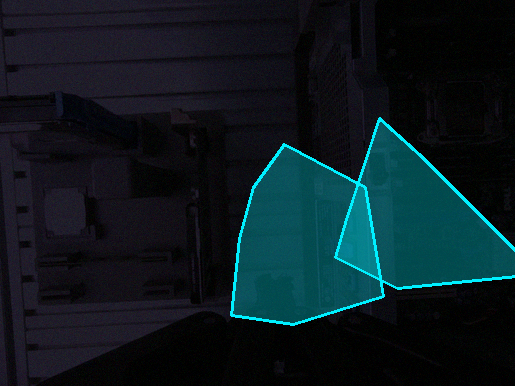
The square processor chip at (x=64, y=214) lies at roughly 33.8 centimetres from the camera.
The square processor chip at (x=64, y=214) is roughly 4.7 centimetres across.
